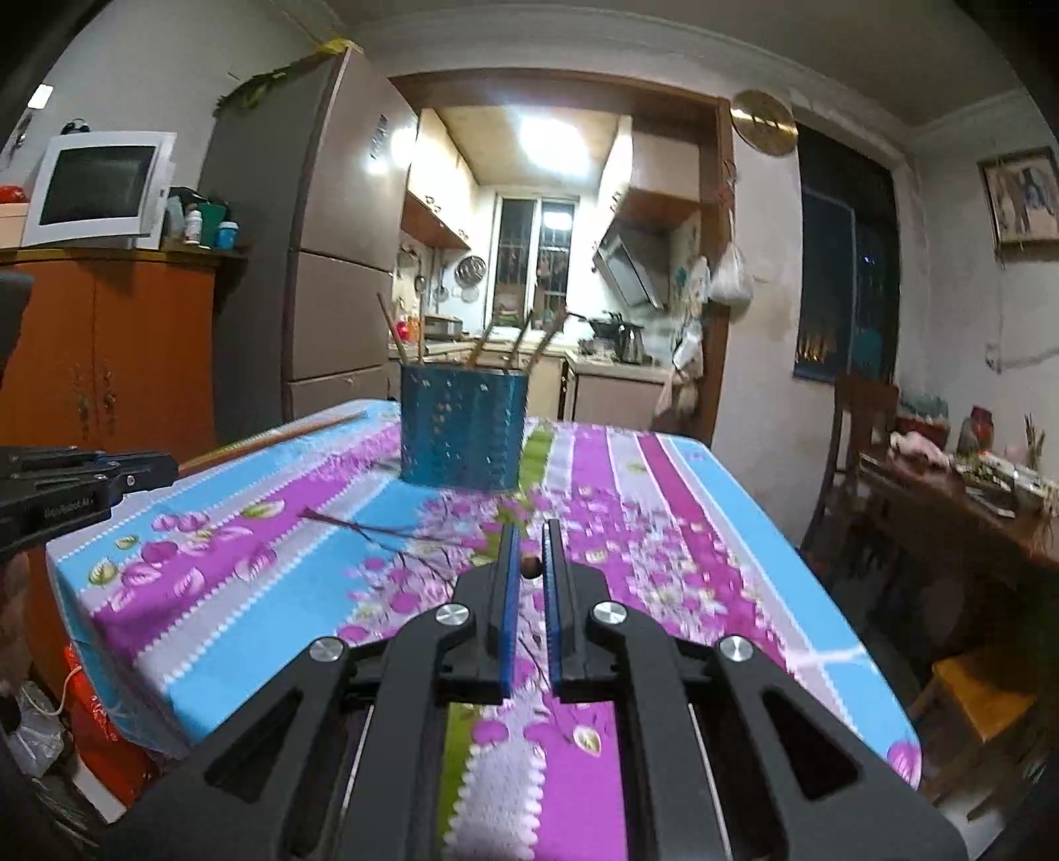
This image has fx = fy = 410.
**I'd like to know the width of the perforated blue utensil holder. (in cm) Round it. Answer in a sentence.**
It's about 14 centimetres across.

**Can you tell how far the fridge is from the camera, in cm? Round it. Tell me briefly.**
Estimated at 78 centimetres.

